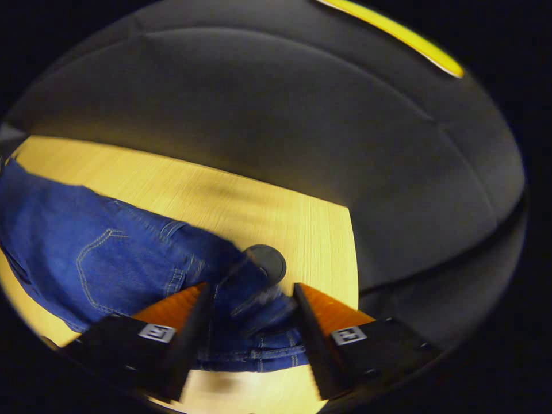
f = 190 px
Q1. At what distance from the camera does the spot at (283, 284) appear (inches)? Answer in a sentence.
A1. The estimated depth of the spot at (283, 284) from the camera is 8.7 inches.

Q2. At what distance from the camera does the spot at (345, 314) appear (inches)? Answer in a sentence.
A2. The estimated depth of the spot at (345, 314) from the camera is 3.6 inches.

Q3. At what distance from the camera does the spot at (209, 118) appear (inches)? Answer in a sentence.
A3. The estimated depth of the spot at (209, 118) from the camera is 7.9 inches.

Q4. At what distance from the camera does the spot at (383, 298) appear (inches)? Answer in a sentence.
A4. The estimated depth of the spot at (383, 298) from the camera is 14.9 inches.

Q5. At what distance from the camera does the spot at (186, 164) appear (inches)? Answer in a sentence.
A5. The estimated depth of the spot at (186, 164) from the camera is 11.1 inches.

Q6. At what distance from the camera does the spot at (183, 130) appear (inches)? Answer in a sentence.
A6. The estimated depth of the spot at (183, 130) from the camera is 8.6 inches.

